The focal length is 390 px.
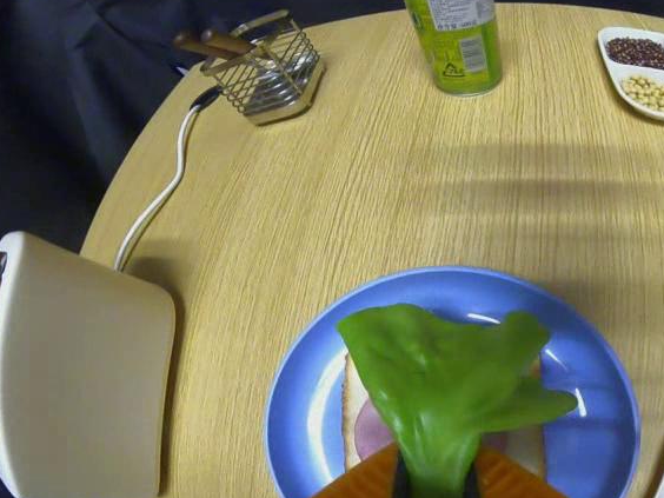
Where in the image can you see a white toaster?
(78, 376)

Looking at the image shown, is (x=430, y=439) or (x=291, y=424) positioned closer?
(x=430, y=439)

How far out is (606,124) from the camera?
228 millimetres

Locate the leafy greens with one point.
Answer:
(443,380)

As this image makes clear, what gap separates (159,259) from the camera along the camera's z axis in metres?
0.383

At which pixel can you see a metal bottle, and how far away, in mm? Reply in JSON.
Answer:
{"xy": [449, 6], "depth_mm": 208}

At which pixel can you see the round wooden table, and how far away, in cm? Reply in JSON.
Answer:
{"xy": [496, 193], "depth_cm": 24.6}

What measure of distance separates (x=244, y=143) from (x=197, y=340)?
0.784 feet

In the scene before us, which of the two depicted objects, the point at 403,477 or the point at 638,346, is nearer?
the point at 403,477

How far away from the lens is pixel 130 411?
249 millimetres

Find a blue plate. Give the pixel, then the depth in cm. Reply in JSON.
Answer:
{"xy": [590, 417], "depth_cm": 14.7}

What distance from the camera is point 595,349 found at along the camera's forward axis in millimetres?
152

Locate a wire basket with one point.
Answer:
(264,67)

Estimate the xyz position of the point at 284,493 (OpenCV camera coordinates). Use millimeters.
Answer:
(-40, 164, 189)

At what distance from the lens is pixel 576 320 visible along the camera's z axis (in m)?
0.159

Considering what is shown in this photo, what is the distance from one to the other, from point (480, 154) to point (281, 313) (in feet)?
0.655

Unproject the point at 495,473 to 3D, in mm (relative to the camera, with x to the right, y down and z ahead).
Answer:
(48, 84, 96)

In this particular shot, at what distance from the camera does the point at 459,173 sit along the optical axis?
267mm

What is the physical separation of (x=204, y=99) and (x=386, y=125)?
33.4 cm

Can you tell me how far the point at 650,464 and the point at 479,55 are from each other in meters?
0.346

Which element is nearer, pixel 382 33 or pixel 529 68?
pixel 529 68

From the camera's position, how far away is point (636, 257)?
7.18 inches

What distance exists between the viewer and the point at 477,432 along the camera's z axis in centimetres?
10.8
